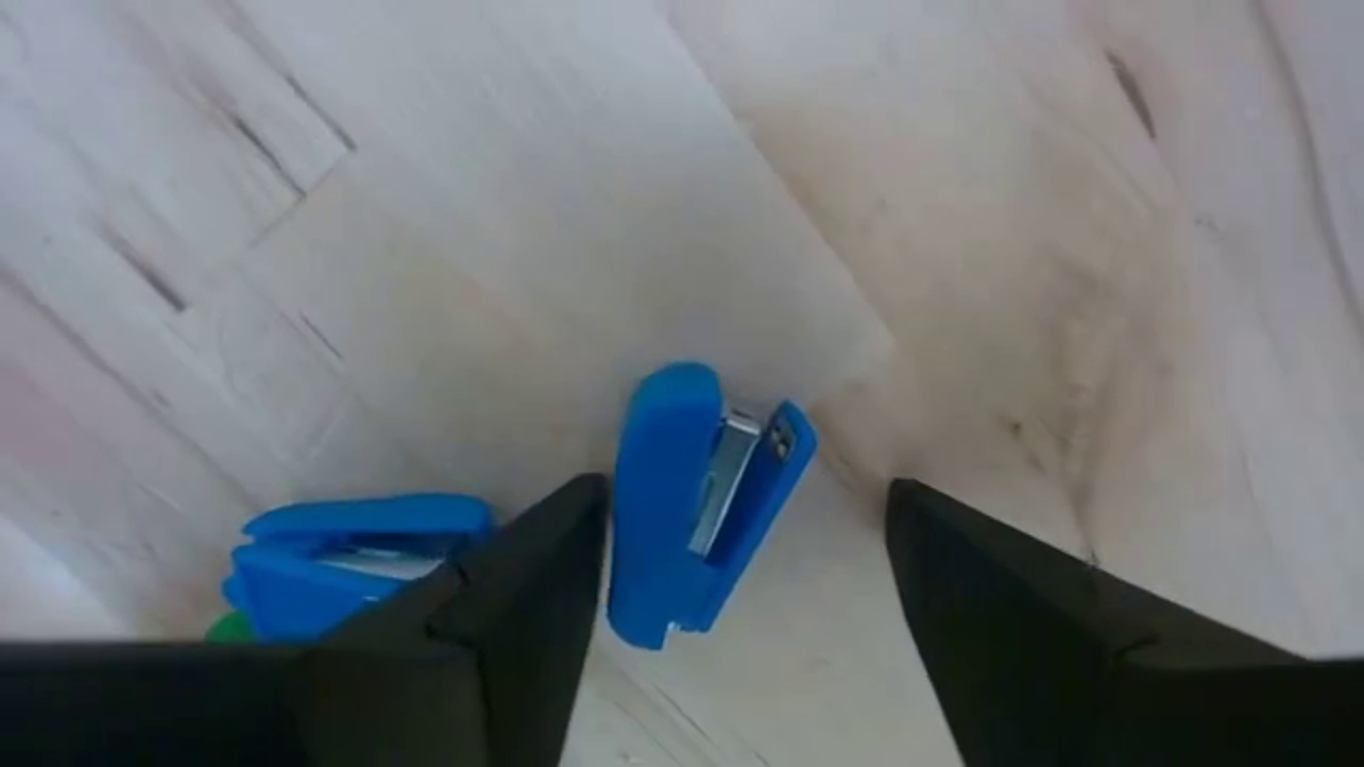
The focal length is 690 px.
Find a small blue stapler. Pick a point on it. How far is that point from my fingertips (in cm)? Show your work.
Where the fingertips would meet: pixel (750, 504), depth ≈ 10.9 cm
Small blue stapler: pixel (708, 465), depth ≈ 9.5 cm
Forward = object depth - fingertip depth = 9.5 - 10.9 = -1.4 cm
Right of the fingertips ≈ -0.7 cm
Down from the fingertips ≈ -0.8 cm
Total distance = sqrt(forward^2 + right^2 + down^2) = sqrt((-1.4)^2 + (-0.7)^2 + (-0.8)^2) = 1.8 cm
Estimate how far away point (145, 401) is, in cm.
10.8
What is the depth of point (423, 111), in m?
0.096
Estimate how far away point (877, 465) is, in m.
0.108
